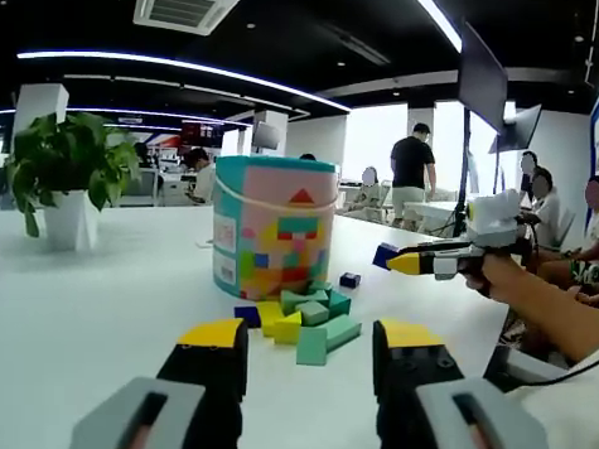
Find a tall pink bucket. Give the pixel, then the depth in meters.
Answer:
(274, 226), 0.347 meters

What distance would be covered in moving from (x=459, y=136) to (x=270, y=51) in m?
3.556

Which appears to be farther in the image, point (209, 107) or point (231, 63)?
point (209, 107)

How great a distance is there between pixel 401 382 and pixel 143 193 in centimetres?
288.9

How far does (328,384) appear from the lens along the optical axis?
21.5 cm

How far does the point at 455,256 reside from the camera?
0.292m

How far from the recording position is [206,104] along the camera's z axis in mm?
5899

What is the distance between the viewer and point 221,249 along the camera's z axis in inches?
14.91

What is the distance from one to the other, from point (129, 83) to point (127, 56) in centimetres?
191.3

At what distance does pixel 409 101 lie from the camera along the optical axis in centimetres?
457.9

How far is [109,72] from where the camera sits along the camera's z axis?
11.239 ft

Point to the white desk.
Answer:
[34, 329]

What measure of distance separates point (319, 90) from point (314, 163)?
18.242ft

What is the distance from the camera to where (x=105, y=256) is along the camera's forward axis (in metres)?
0.431

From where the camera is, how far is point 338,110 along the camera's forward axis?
5.644 metres

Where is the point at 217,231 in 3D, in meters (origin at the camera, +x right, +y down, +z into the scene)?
(-0.122, 0.011, 0.384)

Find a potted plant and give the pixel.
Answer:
(69,178)

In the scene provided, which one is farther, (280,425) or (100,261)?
(100,261)

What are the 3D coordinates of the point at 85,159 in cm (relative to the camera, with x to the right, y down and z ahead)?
(-41.1, -11.5, 37.4)

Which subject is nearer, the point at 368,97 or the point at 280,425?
the point at 280,425
